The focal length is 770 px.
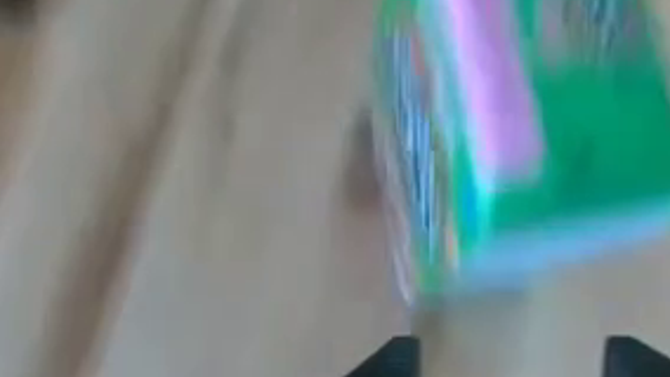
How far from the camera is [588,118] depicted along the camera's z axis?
0.414 ft

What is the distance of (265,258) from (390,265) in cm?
3.9

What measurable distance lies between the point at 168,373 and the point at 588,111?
15.8 cm

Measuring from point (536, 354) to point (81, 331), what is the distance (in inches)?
5.50

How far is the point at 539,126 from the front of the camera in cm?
12.6

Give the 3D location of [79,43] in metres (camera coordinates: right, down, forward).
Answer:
(-0.080, -0.045, 0.261)

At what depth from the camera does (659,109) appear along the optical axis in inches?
4.99

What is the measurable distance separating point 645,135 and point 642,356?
47 mm

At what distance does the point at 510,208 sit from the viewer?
12.2 cm

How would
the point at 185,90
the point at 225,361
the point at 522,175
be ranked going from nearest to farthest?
the point at 522,175 < the point at 225,361 < the point at 185,90

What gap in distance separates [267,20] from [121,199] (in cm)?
7.5

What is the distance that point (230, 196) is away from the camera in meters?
0.249

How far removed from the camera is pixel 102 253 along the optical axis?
0.801 feet

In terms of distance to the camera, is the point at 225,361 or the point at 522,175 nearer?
the point at 522,175

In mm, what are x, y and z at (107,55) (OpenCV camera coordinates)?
(-71, -42, 260)

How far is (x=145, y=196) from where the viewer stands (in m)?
0.249

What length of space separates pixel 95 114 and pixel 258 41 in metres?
0.056

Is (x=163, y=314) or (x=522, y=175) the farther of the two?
(x=163, y=314)

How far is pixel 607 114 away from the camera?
0.414ft

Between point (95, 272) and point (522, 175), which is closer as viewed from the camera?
point (522, 175)

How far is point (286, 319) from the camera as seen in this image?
0.787 ft

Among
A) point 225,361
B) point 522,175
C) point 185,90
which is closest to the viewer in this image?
point 522,175

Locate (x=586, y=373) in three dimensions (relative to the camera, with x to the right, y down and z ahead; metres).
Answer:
(0.081, 0.060, 0.236)
